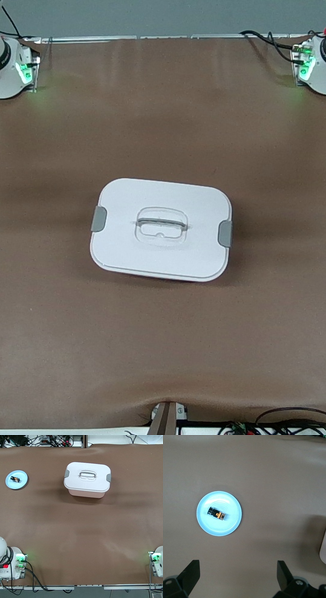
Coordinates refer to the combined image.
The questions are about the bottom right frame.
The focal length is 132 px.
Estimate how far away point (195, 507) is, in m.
0.555
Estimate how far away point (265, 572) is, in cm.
57.7
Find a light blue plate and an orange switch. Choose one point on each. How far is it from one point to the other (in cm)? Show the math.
Light blue plate: at (218, 530), depth ≈ 56.0 cm
Orange switch: at (217, 514), depth ≈ 52.0 cm
Offset across the image ≈ 6.5 cm
Depth offset = 56.0 - 52.0 = 4.0 cm
Straight-line distance = √(offset across the image² + depth offset²) = √(6.5² + 4.0²) = 7.6 cm
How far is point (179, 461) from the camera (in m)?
0.543
